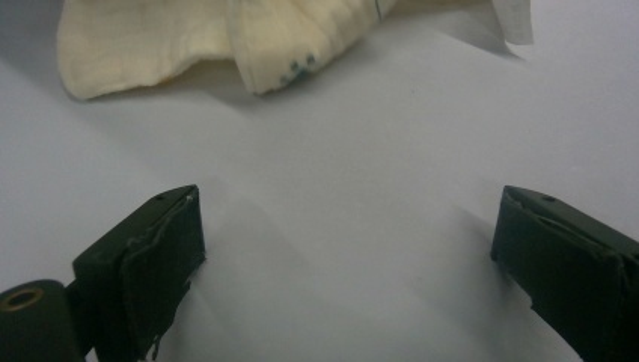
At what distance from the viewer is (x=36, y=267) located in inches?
3.50

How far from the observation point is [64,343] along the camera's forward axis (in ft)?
0.157

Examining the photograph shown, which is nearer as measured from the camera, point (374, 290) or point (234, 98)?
point (374, 290)

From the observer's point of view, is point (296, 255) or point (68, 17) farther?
point (68, 17)

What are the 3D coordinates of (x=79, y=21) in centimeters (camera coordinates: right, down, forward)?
(-10.7, -7.1, 14.5)

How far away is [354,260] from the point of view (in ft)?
0.331

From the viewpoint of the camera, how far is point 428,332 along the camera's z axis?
0.299 ft

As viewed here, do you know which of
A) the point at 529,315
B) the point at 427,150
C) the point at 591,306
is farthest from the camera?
the point at 427,150

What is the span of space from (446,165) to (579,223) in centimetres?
5.6

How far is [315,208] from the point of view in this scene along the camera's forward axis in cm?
10.9

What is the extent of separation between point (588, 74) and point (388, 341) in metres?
0.134

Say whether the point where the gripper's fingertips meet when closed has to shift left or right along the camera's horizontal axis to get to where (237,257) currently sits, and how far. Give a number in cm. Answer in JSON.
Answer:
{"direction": "left", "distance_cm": 3.4}

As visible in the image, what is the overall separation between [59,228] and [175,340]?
55 millimetres

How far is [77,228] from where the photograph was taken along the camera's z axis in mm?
104

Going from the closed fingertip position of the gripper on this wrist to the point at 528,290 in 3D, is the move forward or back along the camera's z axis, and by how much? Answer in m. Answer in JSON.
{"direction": "back", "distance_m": 0.042}

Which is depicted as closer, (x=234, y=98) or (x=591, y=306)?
(x=591, y=306)

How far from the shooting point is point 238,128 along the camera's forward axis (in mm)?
123

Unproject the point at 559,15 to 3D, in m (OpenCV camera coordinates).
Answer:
(0.110, -0.075, 0.149)

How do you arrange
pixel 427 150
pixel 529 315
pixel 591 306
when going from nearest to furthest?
pixel 591 306 → pixel 529 315 → pixel 427 150

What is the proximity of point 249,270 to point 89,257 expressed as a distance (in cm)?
4.8

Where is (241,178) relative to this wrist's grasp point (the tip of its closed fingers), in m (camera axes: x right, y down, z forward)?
(-0.036, -0.007, 0.002)

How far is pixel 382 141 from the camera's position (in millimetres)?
120

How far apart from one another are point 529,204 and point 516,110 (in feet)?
0.225

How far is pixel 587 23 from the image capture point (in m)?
0.146

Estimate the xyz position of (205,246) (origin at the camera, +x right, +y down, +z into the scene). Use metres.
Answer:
(-0.034, 0.020, 0.098)

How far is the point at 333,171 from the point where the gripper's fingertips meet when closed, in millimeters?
11

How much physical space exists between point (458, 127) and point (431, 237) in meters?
0.045
